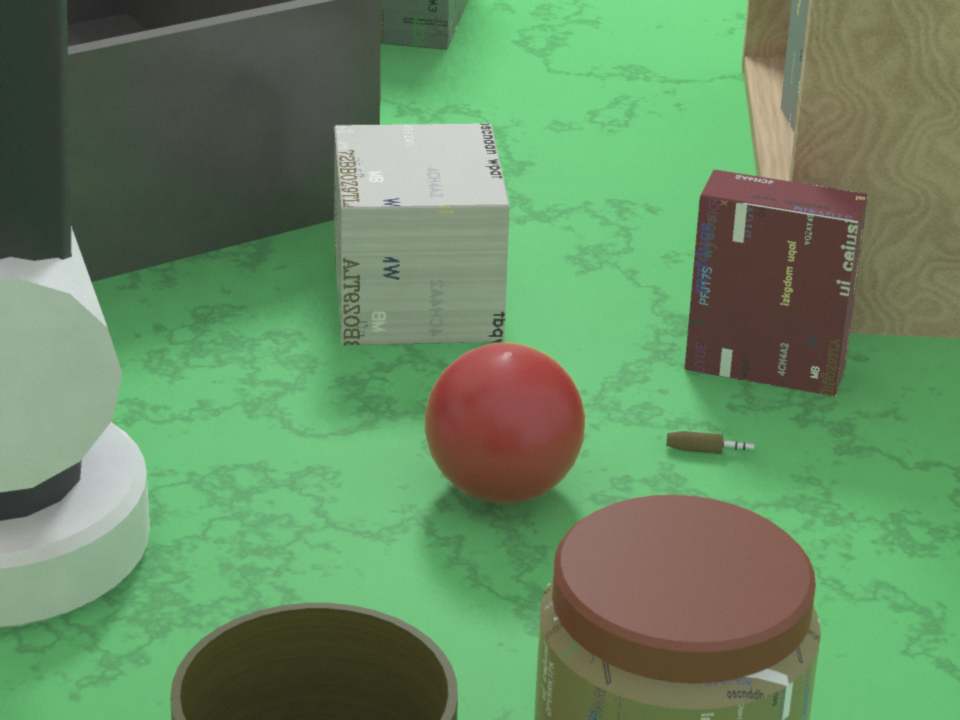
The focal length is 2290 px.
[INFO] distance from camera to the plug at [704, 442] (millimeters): 991
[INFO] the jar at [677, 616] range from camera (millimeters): 659
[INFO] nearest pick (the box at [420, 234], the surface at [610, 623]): surface at [610, 623]
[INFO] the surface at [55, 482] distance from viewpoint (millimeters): 884
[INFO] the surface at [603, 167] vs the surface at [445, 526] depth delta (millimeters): 291
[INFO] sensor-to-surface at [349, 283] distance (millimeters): 1048
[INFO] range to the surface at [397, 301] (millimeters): 1055
